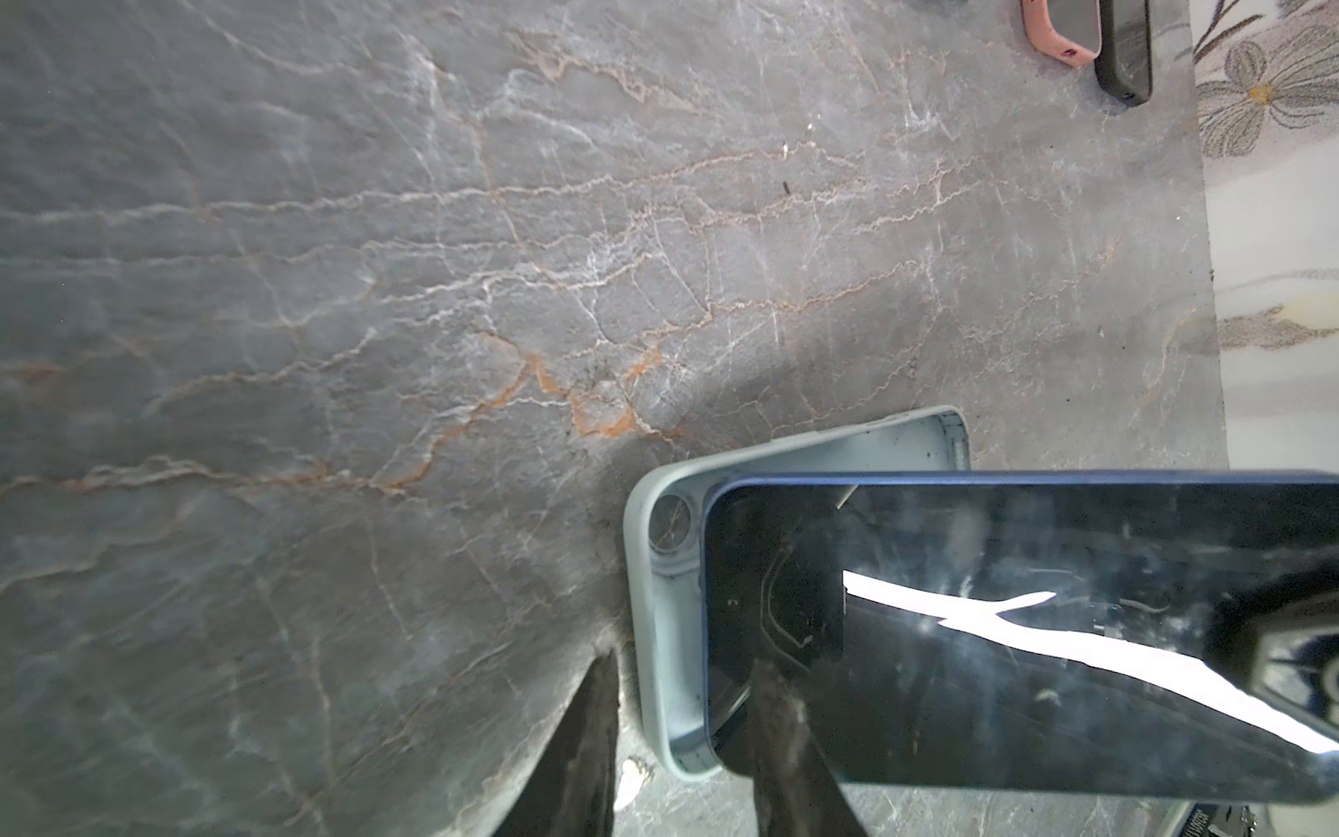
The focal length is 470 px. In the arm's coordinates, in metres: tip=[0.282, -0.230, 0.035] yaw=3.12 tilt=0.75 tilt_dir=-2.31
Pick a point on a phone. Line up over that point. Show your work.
Phone: at (1006, 629)
Spot straight below the gripper: (629, 642)
Offset right in the picture ~ 0.074 m
Offset up in the picture ~ 0.005 m
Picture right, in the arm's axes = (cos(yaw), sin(yaw)) = (cos(3.12), sin(3.12)) = (-1.000, 0.022)
Picture up, in the arm's axes = (-sin(yaw), cos(yaw)) = (-0.022, -1.000)
Move = offset right * picture right + offset up * picture up = 0.074 * (-1.000, 0.022) + 0.005 * (-0.022, -1.000) = (-0.074, -0.003) m
Target = tip + move = (0.282, -0.230) + (-0.074, -0.003) = (0.208, -0.233) m
Distance to move = sqrt((-0.074)**2 + (-0.003)**2) = 0.074 m
Lined up before the move (within 0.02 m)? 0.074 >= 0.02, so no
